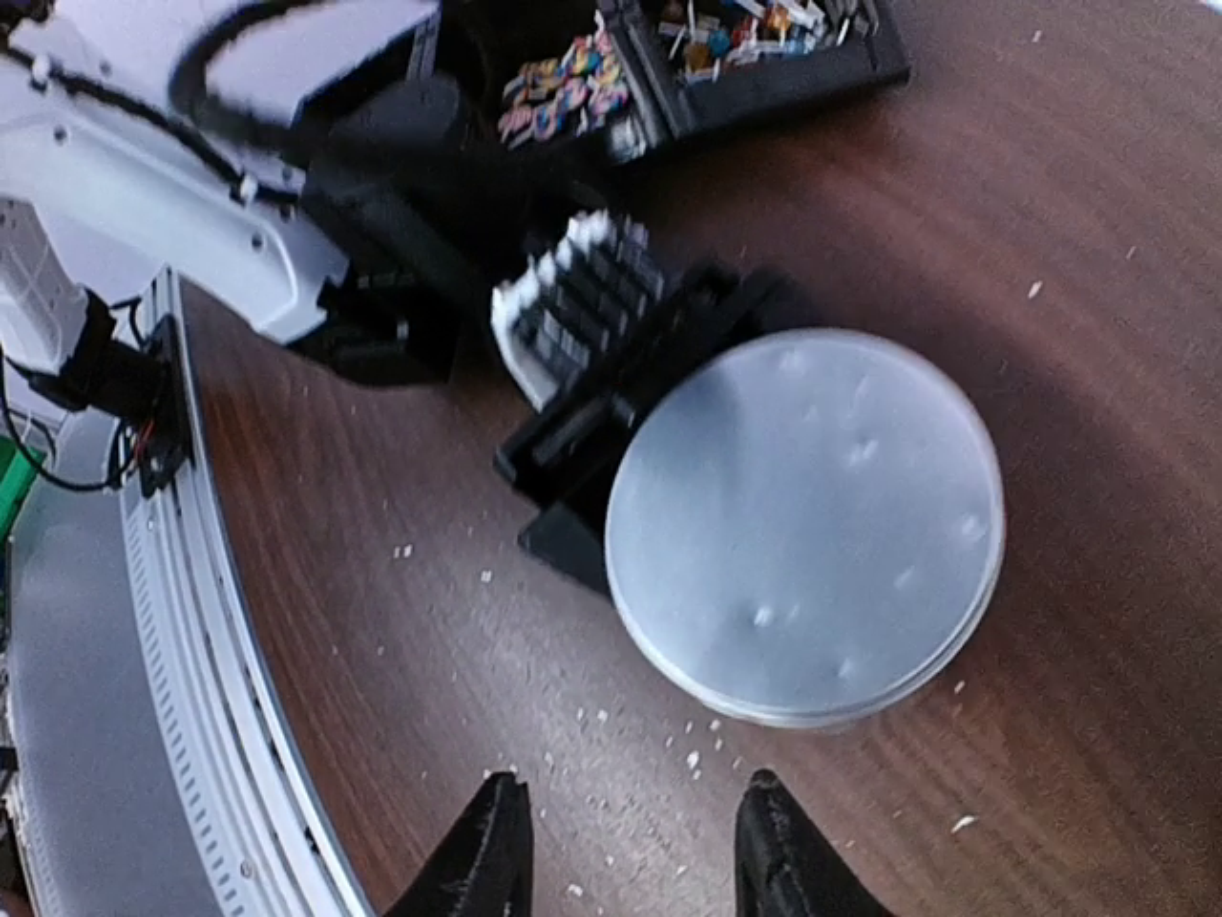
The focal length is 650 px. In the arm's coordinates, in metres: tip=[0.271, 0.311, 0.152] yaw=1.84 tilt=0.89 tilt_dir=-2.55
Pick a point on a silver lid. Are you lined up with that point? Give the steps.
Silver lid: at (808, 520)
Spot straight below the gripper: (778, 750)
Error right in the image ≈ 0.029 m
Error up in the image ≈ 0.051 m
Image right, in the arm's axes = (cos(yaw), sin(yaw)) = (cos(1.84), sin(1.84)) = (-0.266, 0.964)
Image up, in the arm's axes = (-sin(yaw), cos(yaw)) = (-0.964, -0.266)
Move = error right × image right + error up × image up = 0.029 × (-0.266, 0.964) + 0.051 × (-0.964, -0.266) = (-0.057, 0.014) m
Goal = tip + move = (0.271, 0.311) + (-0.057, 0.014) = (0.214, 0.325) m
Length of the move = √((-0.057)² + 0.014²) = 0.059 m
Lined up (within 0.02 m)? 0.059 ≥ 0.02, so no
